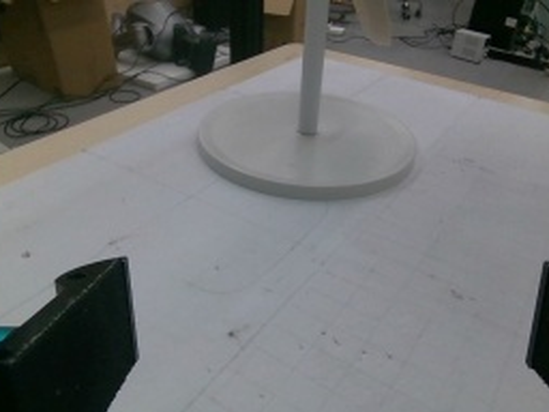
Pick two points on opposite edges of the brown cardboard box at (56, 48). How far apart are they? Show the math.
Real size ≈ 50.0 cm
Edge pixels: (5, 48), (112, 48)
Size in pixels = 112 − 5 = 107 px
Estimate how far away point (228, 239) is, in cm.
33.5
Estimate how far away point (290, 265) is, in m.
0.32
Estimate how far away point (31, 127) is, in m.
1.82
